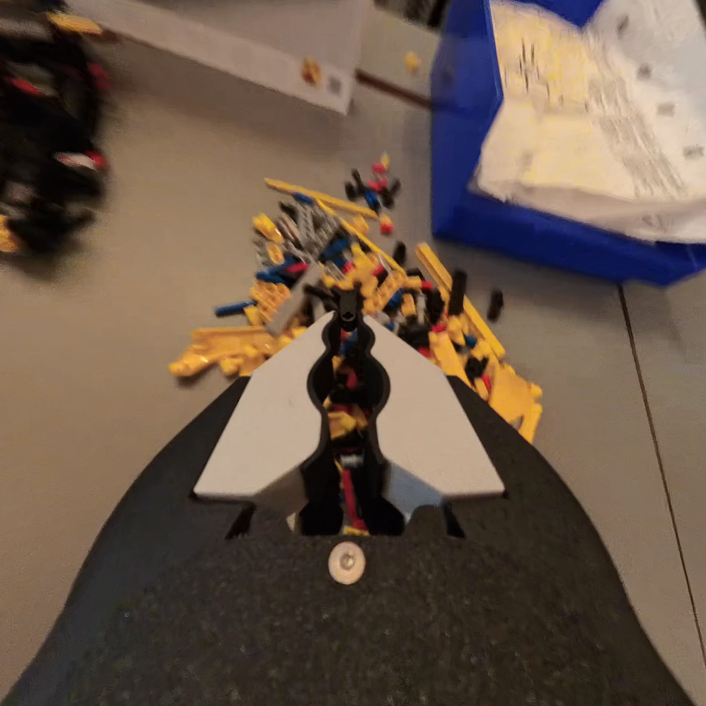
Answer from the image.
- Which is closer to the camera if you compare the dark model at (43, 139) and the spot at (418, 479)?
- the spot at (418, 479)
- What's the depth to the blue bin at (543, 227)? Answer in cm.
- 21.0 cm
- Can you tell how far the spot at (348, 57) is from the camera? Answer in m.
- 0.257 m
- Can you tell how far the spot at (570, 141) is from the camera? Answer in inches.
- 9.5 in
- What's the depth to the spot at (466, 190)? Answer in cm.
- 19.6 cm
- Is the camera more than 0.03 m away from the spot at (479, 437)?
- yes
